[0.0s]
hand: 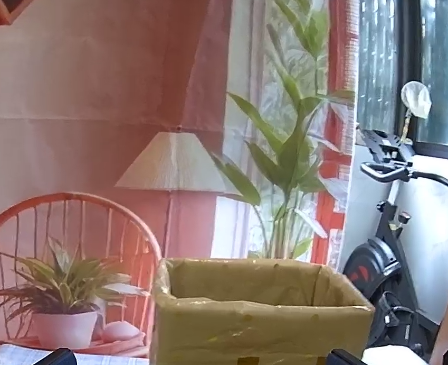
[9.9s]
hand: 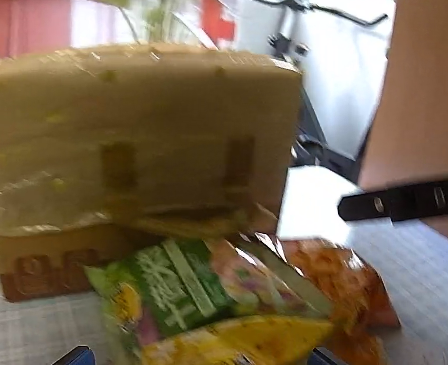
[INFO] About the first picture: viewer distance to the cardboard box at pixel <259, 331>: 47 centimeters
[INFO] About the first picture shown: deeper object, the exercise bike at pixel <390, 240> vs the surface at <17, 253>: the exercise bike at pixel <390, 240>
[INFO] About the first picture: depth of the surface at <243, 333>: 47 centimeters
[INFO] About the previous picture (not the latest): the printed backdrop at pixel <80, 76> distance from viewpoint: 71 centimeters
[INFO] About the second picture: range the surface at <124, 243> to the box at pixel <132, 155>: 8 centimeters
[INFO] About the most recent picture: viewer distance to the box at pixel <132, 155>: 32 centimeters
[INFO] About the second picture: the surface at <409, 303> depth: 40 centimeters
